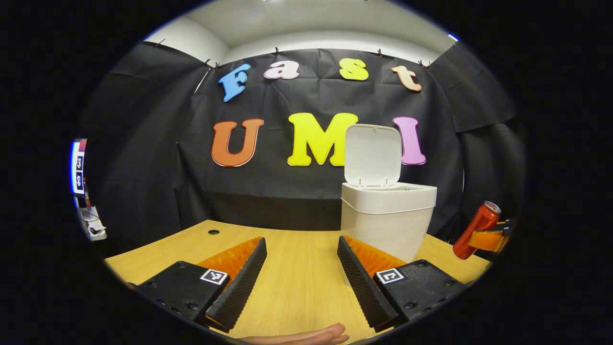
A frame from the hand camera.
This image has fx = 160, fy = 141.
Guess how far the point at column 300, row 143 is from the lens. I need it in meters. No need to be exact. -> 0.68 m.
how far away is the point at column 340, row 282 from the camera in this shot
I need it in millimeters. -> 270 mm.
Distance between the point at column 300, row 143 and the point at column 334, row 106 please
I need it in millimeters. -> 290 mm.
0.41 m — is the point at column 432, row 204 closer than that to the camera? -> Yes.
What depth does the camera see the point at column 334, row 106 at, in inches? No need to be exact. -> 27 in.
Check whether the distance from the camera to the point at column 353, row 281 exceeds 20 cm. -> No.
